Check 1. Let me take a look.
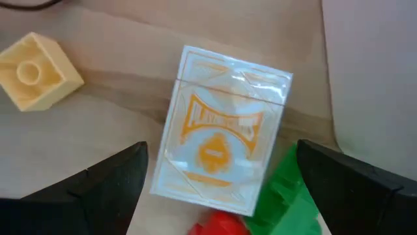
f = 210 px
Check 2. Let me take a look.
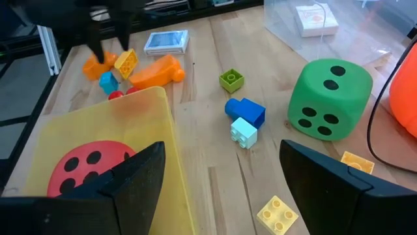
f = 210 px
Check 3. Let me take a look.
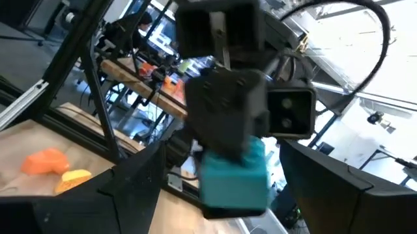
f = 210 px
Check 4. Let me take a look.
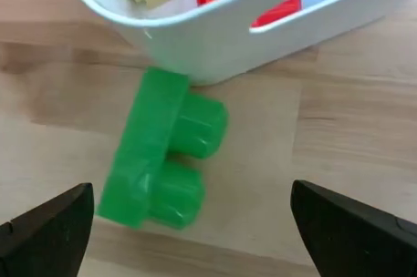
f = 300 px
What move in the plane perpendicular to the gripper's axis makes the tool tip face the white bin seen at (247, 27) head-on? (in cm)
right: 1.2, up: 5.9

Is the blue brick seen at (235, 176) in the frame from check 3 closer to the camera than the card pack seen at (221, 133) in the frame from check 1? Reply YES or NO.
YES.

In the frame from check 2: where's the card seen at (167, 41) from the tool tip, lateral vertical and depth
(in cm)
left: 10.3, up: 4.6, forward: 41.2

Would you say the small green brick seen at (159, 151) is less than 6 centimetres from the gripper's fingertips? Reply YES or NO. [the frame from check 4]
YES.

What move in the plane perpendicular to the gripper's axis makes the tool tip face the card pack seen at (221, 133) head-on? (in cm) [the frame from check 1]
left: 0.2, up: 0.1

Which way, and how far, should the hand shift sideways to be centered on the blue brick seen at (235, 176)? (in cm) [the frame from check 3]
right: 0.2

